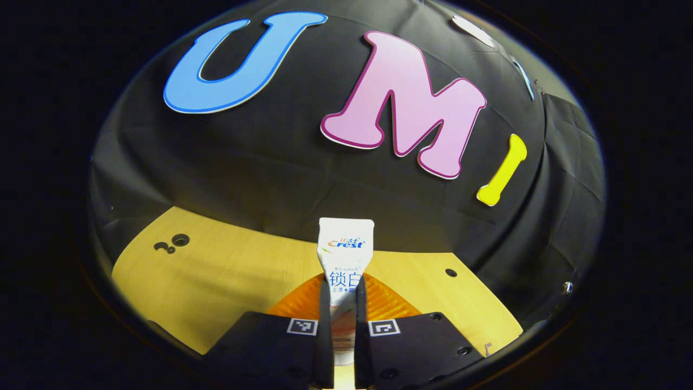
Operator: Which is further off, point (209,158) or point (222,286)?
(A) point (222,286)
(B) point (209,158)
Robot: B
Operator: Compute the depth of point (482,242) in camera coordinates.
(A) 60.4cm
(B) 40.6cm
Robot: A
Operator: How far back from the lens is point (451,314)?
(A) 81.5cm
(B) 49.4cm
(C) 134.6cm
(D) 29.9cm
Robot: D
Operator: Tell me the distance between the camera and point (301,134).
(A) 18.9cm
(B) 28.7cm
Robot: B
Operator: distance from point (348,136) to point (222,286)?
(A) 68.4cm
(B) 24.8cm
(C) 41.2cm
Robot: C
Operator: Give the depth of point (348,136) relative to the camera.
(A) 29.7cm
(B) 42.0cm
Robot: A
